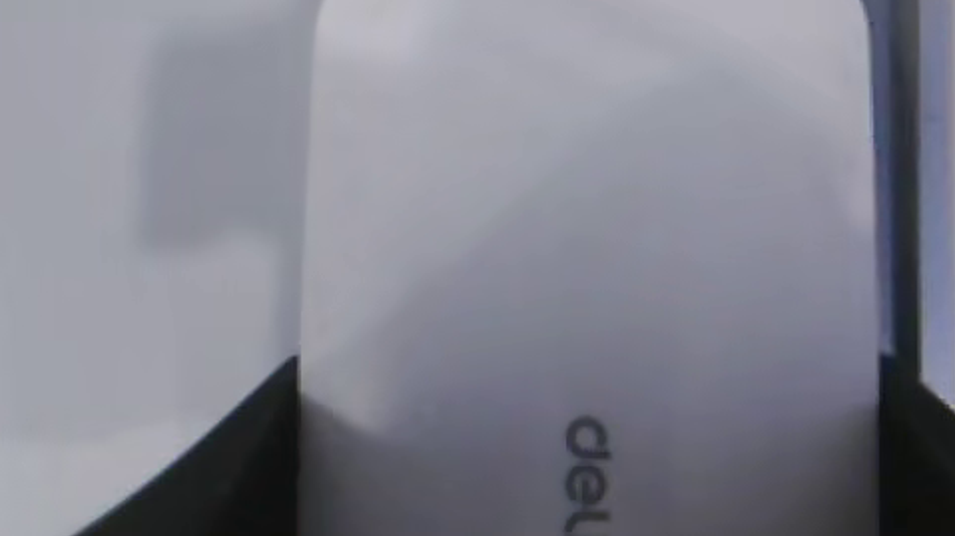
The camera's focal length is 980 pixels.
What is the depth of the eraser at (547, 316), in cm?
10.4
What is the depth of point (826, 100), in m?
0.106
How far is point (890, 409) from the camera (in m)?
0.101
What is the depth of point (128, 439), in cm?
15.0
